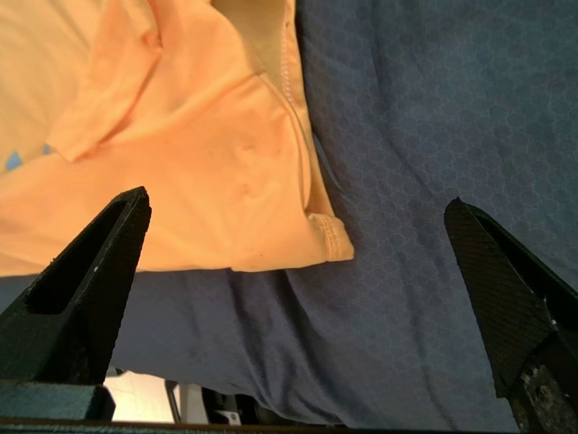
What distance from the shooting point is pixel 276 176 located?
21.7 centimetres

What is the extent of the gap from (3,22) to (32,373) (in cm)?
39.8

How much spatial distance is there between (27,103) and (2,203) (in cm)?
11.0

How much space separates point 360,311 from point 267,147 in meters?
0.106

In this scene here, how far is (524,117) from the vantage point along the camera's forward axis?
17.6 centimetres

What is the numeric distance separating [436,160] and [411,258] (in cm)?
5.1

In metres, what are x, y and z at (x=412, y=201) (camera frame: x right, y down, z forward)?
(0.061, -0.008, 0.199)

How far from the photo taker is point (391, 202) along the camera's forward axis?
0.663 ft

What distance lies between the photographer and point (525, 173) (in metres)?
0.180

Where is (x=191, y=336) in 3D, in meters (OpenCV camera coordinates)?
(-0.078, 0.094, 0.300)

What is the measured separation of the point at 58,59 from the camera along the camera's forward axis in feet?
1.002

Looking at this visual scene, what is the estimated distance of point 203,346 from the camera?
0.296 m

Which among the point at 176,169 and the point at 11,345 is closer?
the point at 11,345

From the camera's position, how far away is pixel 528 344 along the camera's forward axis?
8.6 centimetres

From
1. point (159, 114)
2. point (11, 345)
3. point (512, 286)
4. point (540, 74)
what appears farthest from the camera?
point (159, 114)

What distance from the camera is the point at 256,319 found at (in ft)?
0.877

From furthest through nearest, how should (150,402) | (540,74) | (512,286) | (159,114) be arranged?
(150,402)
(159,114)
(540,74)
(512,286)

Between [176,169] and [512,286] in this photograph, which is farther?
[176,169]

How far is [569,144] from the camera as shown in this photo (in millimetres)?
171

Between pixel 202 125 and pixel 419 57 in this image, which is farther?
pixel 202 125

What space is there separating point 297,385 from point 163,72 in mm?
240

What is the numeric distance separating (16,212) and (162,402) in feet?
2.299

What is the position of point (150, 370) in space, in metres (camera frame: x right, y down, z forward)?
(-0.136, 0.150, 0.369)
